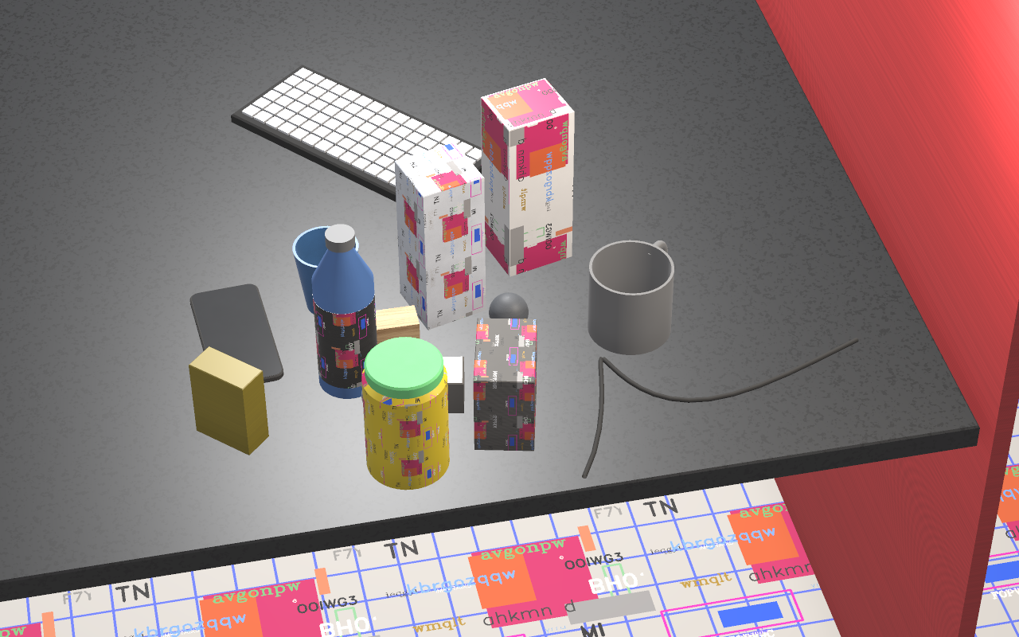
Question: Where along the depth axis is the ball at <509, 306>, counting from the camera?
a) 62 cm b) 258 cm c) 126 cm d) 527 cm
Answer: b

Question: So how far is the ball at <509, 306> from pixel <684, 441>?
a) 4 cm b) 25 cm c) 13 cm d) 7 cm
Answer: b

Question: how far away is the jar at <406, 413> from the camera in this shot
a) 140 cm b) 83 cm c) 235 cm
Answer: c

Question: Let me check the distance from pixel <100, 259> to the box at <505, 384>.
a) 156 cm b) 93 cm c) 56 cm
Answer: c

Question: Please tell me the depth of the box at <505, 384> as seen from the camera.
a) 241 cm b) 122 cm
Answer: a

